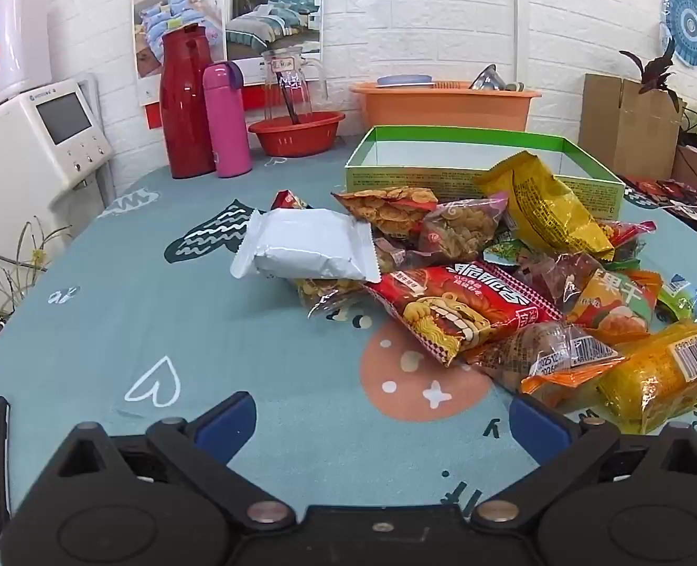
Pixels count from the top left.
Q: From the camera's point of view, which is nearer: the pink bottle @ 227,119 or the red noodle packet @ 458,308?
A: Pretty sure it's the red noodle packet.
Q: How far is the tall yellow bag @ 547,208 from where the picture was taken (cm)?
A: The camera is 24.7 centimetres from the tall yellow bag @ 547,208.
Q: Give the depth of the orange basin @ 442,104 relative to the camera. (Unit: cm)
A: The orange basin @ 442,104 sits about 54.8 centimetres away.
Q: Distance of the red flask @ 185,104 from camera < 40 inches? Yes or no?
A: yes
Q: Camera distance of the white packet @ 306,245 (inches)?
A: 10.2 inches, roughly.
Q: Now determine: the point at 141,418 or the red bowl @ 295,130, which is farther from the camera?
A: I'd go with the red bowl @ 295,130.
